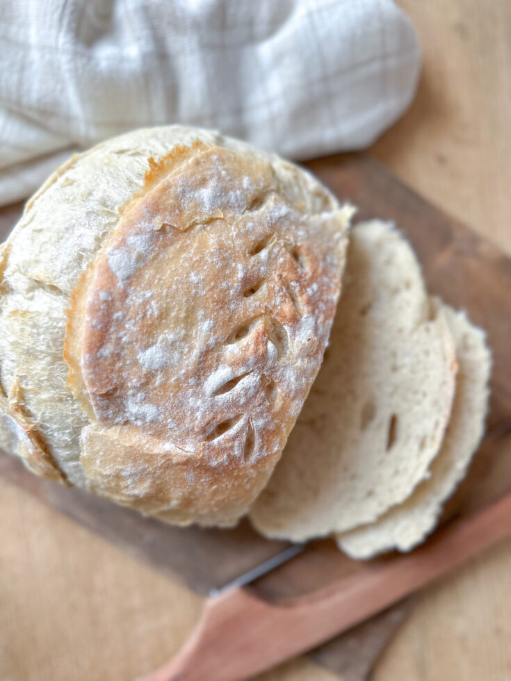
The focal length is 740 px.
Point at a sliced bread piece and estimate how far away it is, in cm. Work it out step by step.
Pixel: (367, 398)
Edge pixels: (322, 534), (409, 245)
Apparent span = √((409 − 322)² + (534 − 245)²) = 302 px
Actual span ≈ 16.0 cm
Depth = focal length × actual span / apparent span = 740 × 16.0 / 302 = 39.2 cm
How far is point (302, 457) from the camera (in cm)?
39.7
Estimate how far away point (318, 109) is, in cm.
41.9
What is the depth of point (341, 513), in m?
0.399
